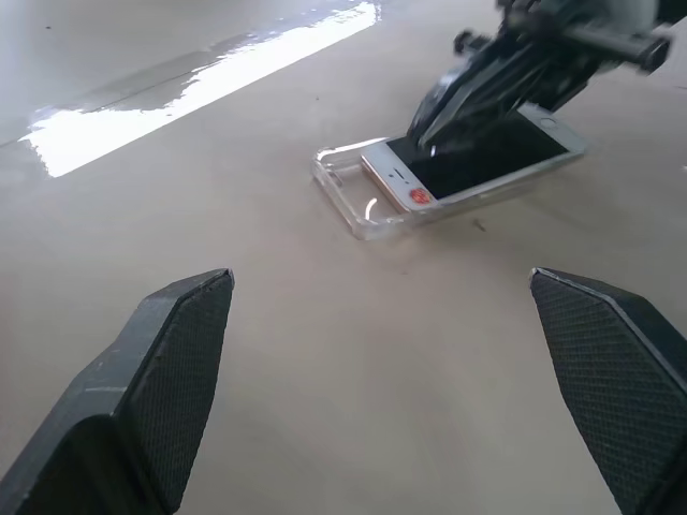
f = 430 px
(1) For this photo, is the surface at (291,254) or the white smartphone at pixel (474,163) closer to the camera?
Solution: the surface at (291,254)
(2) Along the viewing direction, how far away is the surface at (415,250)?
Solution: ~7.4 inches
(3) Distance, the surface at (542,129) to the white smartphone at pixel (474,163)?
Solution: ~2.1 inches
(4) How far does the surface at (181,91) lie from the point of view of this shot?
Solution: ~10.0 inches
